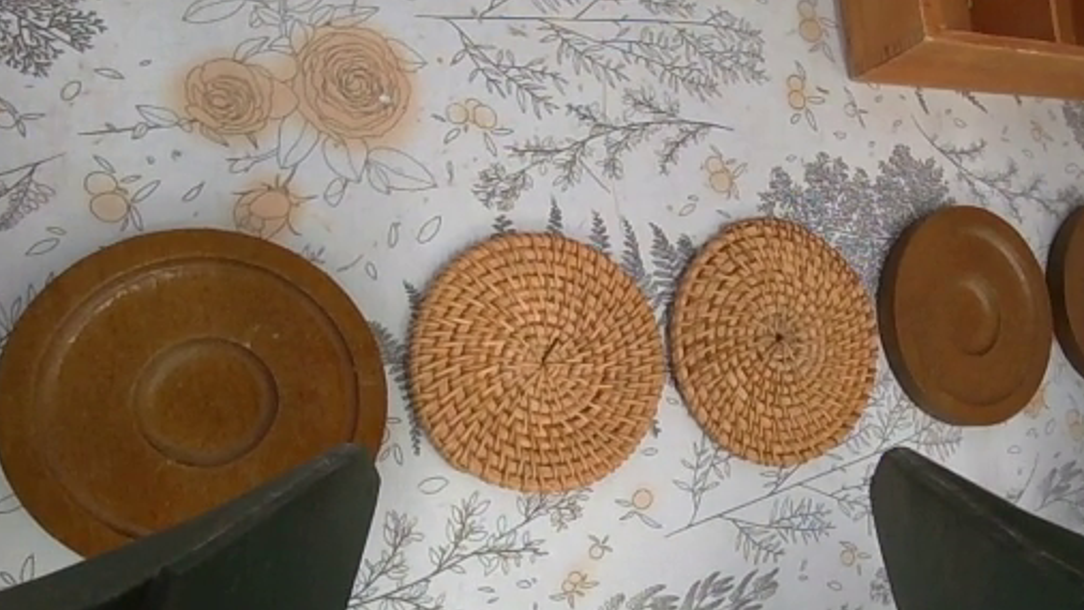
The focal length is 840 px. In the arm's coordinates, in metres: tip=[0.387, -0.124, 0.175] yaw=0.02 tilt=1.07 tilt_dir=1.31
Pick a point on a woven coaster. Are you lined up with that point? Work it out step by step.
Woven coaster: at (534, 364)
Where the gripper would land if lowered vertically: (416, 459)
Offset right in the image: about 0.041 m
Offset up in the image: about 0.035 m
Image right, in the arm's axes = (cos(yaw), sin(yaw)) = (cos(0.02), sin(0.02)) = (1.000, 0.020)
Image up, in the arm's axes = (-sin(yaw), cos(yaw)) = (-0.020, 1.000)
Move = offset right * image right + offset up * image up = 0.041 * (1.000, 0.020) + 0.035 * (-0.020, 1.000) = (0.040, 0.036) m
New position = tip + move = (0.387, -0.124) + (0.040, 0.036) = (0.427, -0.088) m
Length of the move = sqrt(0.040^2 + 0.036^2) = 0.054 m
Lined up (within 0.02 m)? 0.054 >= 0.02, so no
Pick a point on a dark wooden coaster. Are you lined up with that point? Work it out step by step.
Dark wooden coaster: at (962, 292)
Where the gripper would land if lowered vertically: (416, 459)
Offset right in the image: about 0.261 m
Offset up in the image: about 0.084 m
Image right, in the arm's axes = (cos(yaw), sin(yaw)) = (cos(0.02), sin(0.02)) = (1.000, 0.020)
Image up, in the arm's axes = (-sin(yaw), cos(yaw)) = (-0.020, 1.000)
Move = offset right * image right + offset up * image up = 0.261 * (1.000, 0.020) + 0.084 * (-0.020, 1.000) = (0.259, 0.089) m
New position = tip + move = (0.387, -0.124) + (0.259, 0.089) = (0.646, -0.035) m
Length of the move = sqrt(0.259^2 + 0.089^2) = 0.274 m
Lined up (within 0.02 m)? 0.274 >= 0.02, so no
